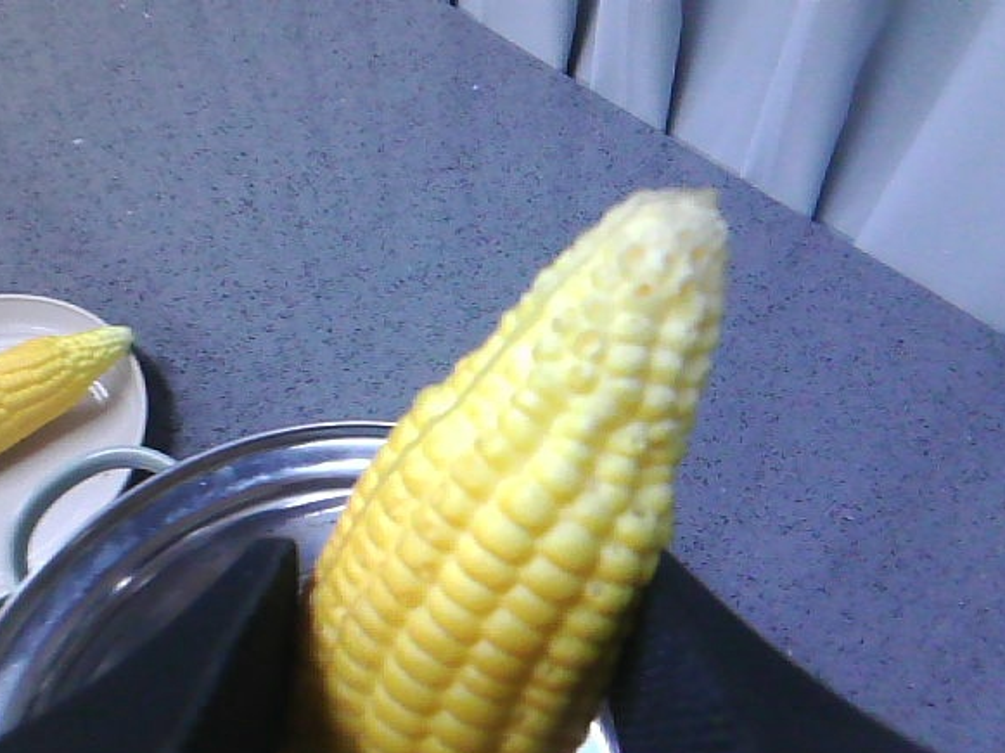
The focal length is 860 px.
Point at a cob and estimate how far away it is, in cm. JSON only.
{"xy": [504, 528], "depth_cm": 9.3}
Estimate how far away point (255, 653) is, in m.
0.095
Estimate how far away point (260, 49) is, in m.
0.679
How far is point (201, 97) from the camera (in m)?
0.645
